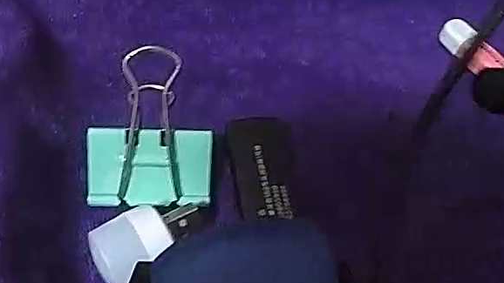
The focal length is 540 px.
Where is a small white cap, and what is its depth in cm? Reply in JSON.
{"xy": [124, 239], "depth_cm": 15.2}
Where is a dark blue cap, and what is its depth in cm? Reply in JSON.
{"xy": [244, 280], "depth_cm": 9.6}
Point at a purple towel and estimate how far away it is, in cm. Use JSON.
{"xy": [337, 25], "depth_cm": 23.8}
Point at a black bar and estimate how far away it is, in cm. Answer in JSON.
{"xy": [263, 169], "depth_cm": 18.4}
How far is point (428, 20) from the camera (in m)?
0.25
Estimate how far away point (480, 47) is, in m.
0.24
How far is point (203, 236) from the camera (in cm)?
10.3
